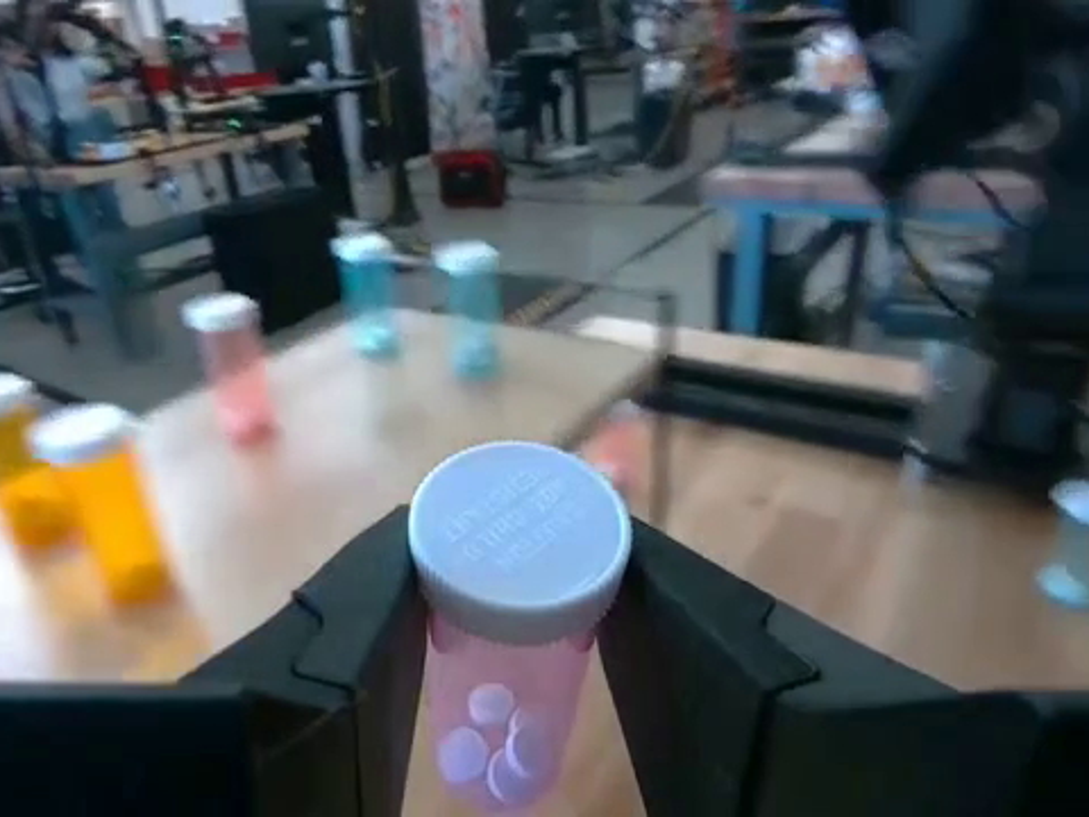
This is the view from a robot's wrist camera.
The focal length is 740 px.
depth reading for the white cap at (518, 511): 9 cm
